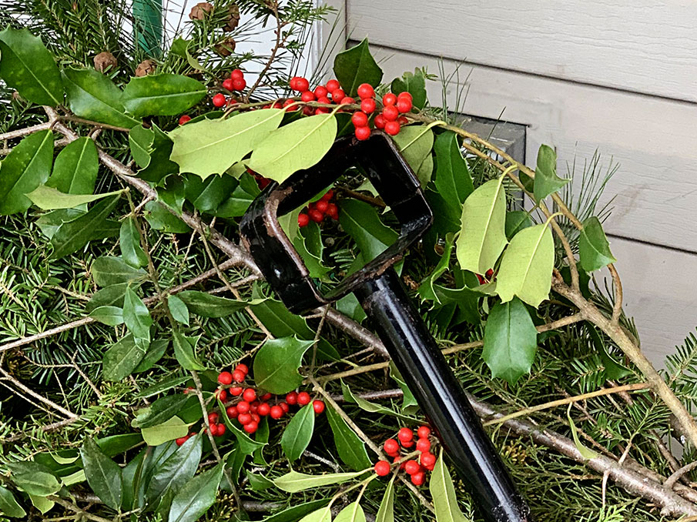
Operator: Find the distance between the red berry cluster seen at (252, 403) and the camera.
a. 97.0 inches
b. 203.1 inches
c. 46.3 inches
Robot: c
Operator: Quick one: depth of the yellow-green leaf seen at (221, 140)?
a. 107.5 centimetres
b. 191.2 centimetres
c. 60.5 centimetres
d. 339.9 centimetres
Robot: a
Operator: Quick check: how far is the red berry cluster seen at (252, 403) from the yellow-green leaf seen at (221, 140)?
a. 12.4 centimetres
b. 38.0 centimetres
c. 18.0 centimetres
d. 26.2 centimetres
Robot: c
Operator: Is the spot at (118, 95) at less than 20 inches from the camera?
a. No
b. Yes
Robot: a
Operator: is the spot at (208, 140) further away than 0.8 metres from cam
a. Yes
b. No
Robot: a
